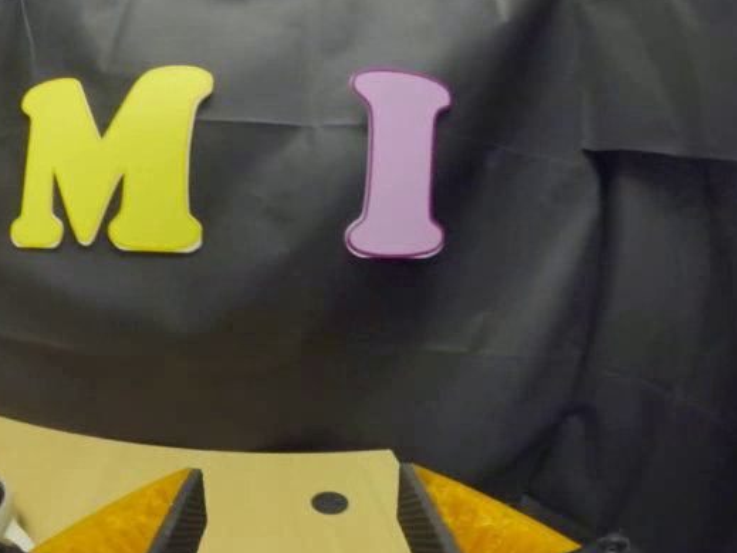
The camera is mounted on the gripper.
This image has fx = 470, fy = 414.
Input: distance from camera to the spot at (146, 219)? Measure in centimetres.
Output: Looks like 64.9 cm.
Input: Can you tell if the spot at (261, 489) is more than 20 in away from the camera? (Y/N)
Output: Y.
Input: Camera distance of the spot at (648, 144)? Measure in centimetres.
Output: Its depth is about 79.9 cm.
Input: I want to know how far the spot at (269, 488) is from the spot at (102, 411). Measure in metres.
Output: That's roughly 0.335 m.
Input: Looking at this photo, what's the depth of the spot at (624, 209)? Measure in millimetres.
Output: It's about 888 mm away.
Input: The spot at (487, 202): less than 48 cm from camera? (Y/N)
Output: N.
